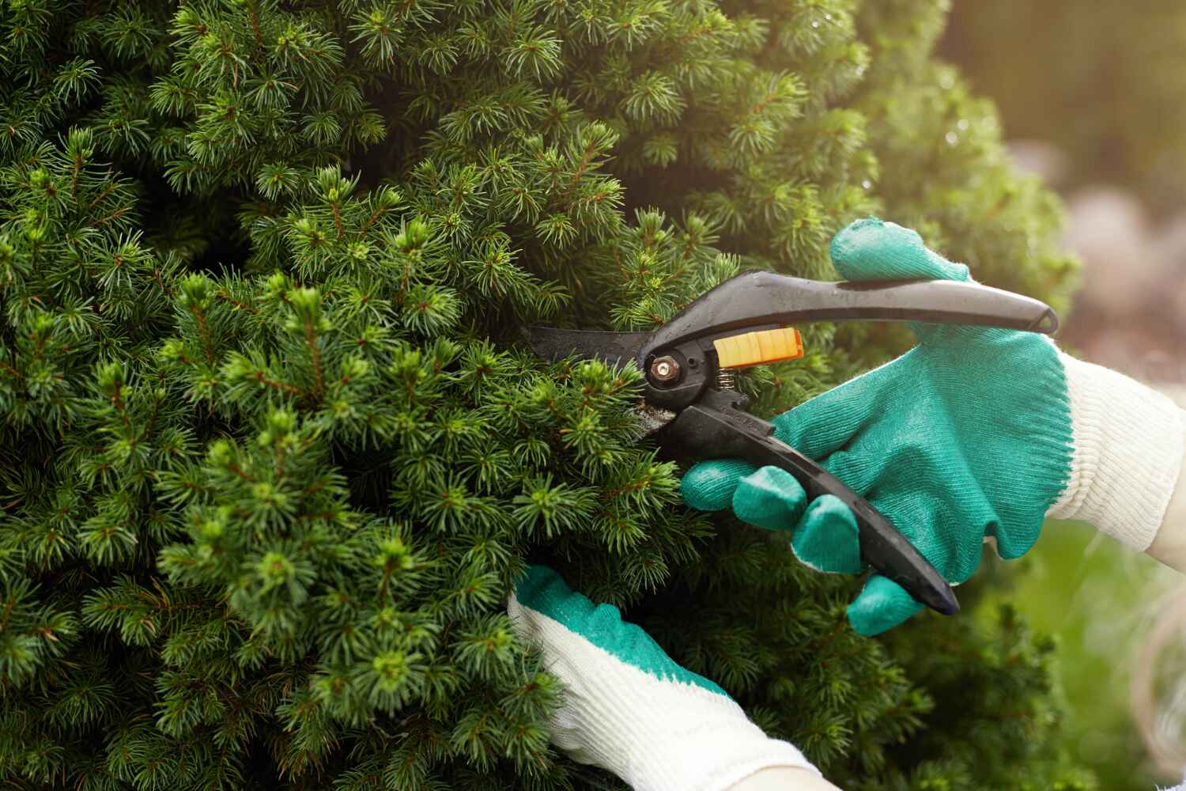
### wondering how long the pruning shears is
8 in

### Can I get the width of the pruning shears?
3 in

### I'd like the real length of the shear hand grip seen at (x=768, y=451), please.
5 in

### Could you estimate how far the curved cutting blade is from the camera?
19 in

### What's the range from the camera to the shear hand grip seen at (x=768, y=451)?
18 in

### Compute the depth of the pruning shears in camera coordinates.
18 in

